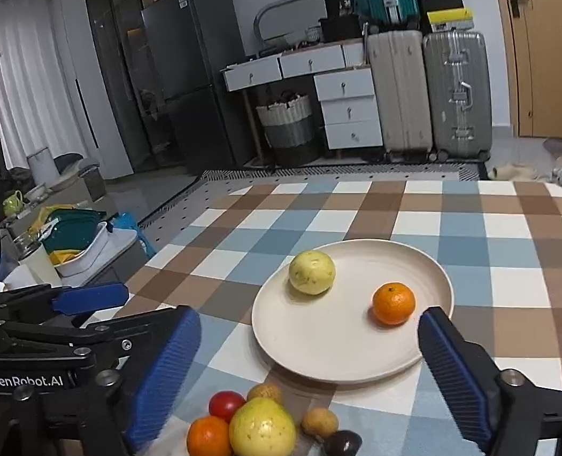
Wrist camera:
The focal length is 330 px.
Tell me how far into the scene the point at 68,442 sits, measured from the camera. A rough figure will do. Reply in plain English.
The point at 68,442 sits about 0.2 m away.
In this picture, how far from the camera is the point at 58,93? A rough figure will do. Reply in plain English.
2.8 m, roughly.
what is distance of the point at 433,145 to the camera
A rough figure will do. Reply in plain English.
The depth is 1.7 m.
